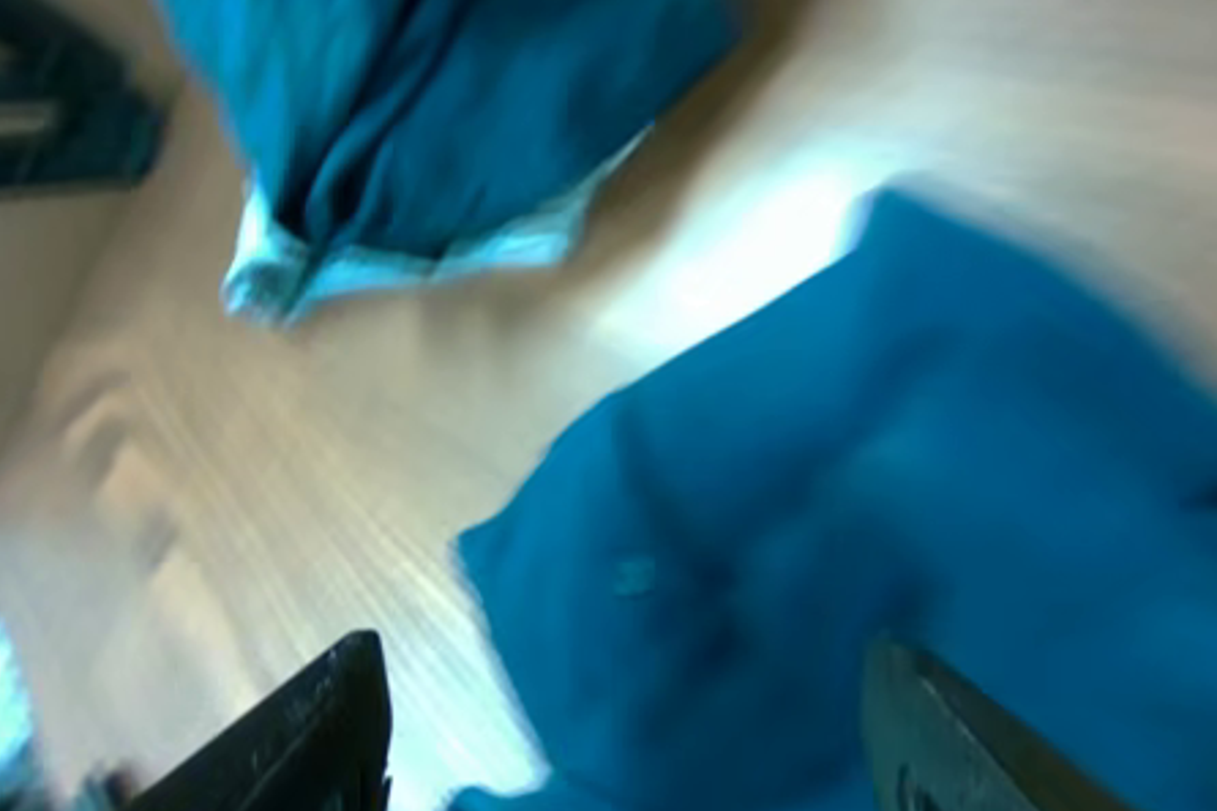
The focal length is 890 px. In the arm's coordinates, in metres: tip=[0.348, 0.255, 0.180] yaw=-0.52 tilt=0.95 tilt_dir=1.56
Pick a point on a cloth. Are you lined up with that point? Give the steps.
Cloth: at (446, 17)
Where the gripper would land, going straight down: (1041, 684)
Offset right in the image ≈ -0.166 m
Offset up in the image ≈ 0.242 m
Image right, in the arm's axes = (cos(yaw), sin(yaw)) = (cos(-0.52), sin(-0.52)) = (0.868, -0.497)
Image up, in the arm's axes = (-sin(yaw), cos(yaw)) = (0.497, 0.868)
Move = offset right × image right + offset up × image up = -0.166 × (0.868, -0.497) + 0.242 × (0.497, 0.868) = (-0.024, 0.293) m
Target = tip + move = (0.348, 0.255) + (-0.024, 0.293) = (0.324, 0.548) m
Distance to move = √((-0.024)² + 0.293²) = 0.294 m
Lined up (within 0.02 m)? 0.294 ≥ 0.02, so no
